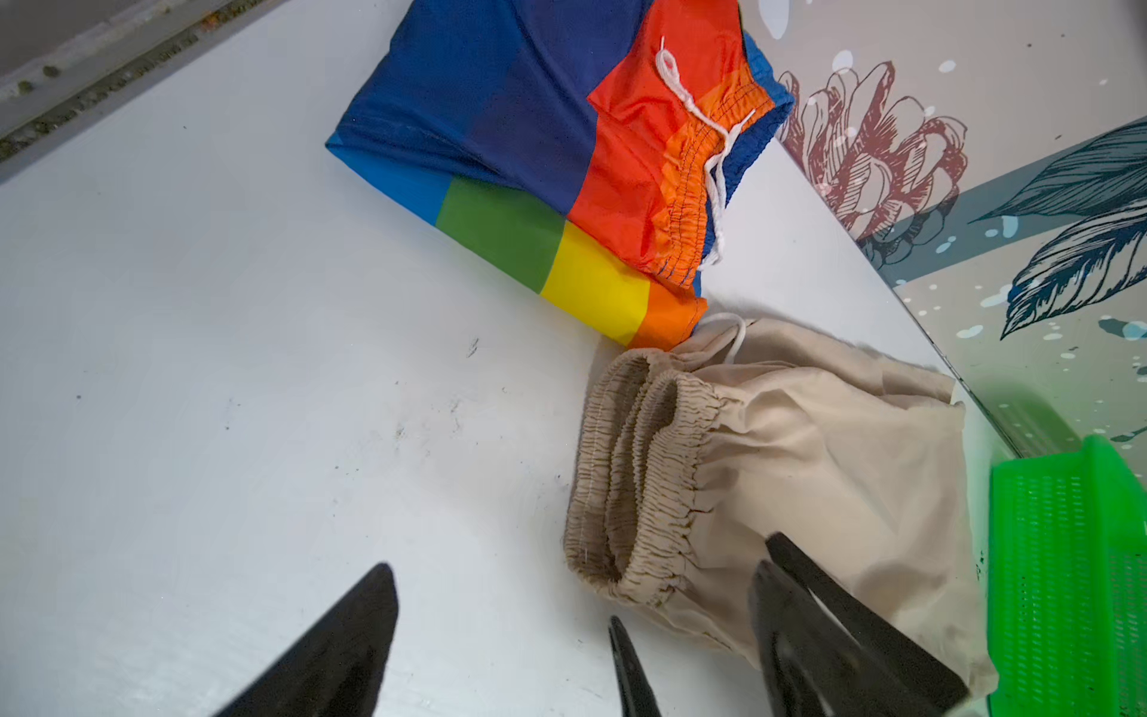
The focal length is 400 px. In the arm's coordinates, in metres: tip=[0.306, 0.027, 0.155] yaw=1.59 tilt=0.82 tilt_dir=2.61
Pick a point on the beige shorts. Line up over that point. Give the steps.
Beige shorts: at (806, 441)
Spot straight below the gripper: (436, 504)
Error right in the image ≈ 0.227 m
Error up in the image ≈ 0.029 m
Image right, in the arm's axes = (cos(yaw), sin(yaw)) = (cos(1.59), sin(1.59)) = (-0.019, 1.000)
Image up, in the arm's axes = (-sin(yaw), cos(yaw)) = (-1.000, -0.019)
Move = error right × image right + error up × image up = 0.227 × (-0.019, 1.000) + 0.029 × (-1.000, -0.019) = (-0.033, 0.226) m
Goal = tip + move = (0.306, 0.027) + (-0.033, 0.226) = (0.273, 0.253) m
Distance to move = √((-0.033)² + 0.226²) = 0.228 m
Lined up before moving (within 0.02 m)? 0.228 ≥ 0.02, so no
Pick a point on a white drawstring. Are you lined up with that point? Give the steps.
White drawstring: at (666, 63)
Spot straight below the gripper: (436, 504)
Error right in the image ≈ 0.124 m
Error up in the image ≈ 0.267 m
Image right, in the arm's axes = (cos(yaw), sin(yaw)) = (cos(1.59), sin(1.59)) = (-0.019, 1.000)
Image up, in the arm's axes = (-sin(yaw), cos(yaw)) = (-1.000, -0.019)
Move = error right × image right + error up × image up = 0.124 × (-0.019, 1.000) + 0.267 × (-1.000, -0.019) = (-0.269, 0.119) m
Goal = tip + move = (0.306, 0.027) + (-0.269, 0.119) = (0.037, 0.146) m
Distance to move = √((-0.269)² + 0.119²) = 0.294 m
Lined up (within 0.02 m)? 0.294 ≥ 0.02, so no
